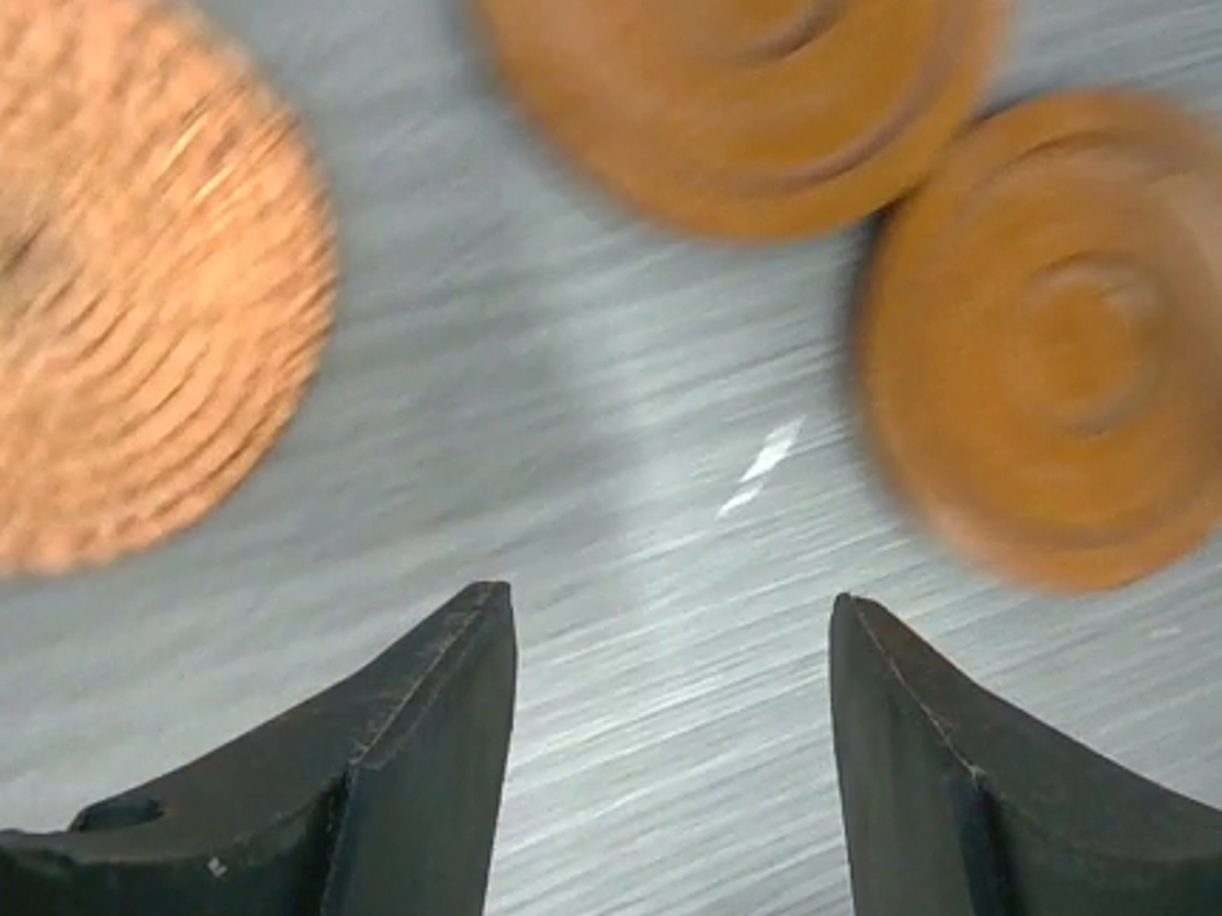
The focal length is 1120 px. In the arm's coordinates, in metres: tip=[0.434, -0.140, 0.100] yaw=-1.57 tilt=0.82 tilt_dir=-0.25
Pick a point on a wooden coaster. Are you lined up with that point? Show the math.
Wooden coaster: at (55, 270)
Going straight down, the gripper lands at: (570, 534)
Offset right in the picture ≈ -0.092 m
Offset up in the picture ≈ 0.049 m
Picture right, in the arm's axes = (cos(yaw), sin(yaw)) = (cos(-1.57), sin(-1.57)) = (0.001, -1.000)
Picture up, in the arm's axes = (-sin(yaw), cos(yaw)) = (1.000, 0.001)
Move = offset right · picture right + offset up · picture up = -0.092 · (0.001, -1.000) + 0.049 · (1.000, 0.001) = (0.049, 0.092) m
New position = tip + move = (0.434, -0.140) + (0.049, 0.092) = (0.483, -0.048) m
Distance to move = √(0.049² + 0.092²) = 0.104 m
Lined up (within 0.02 m)? 0.104 ≥ 0.02, so no
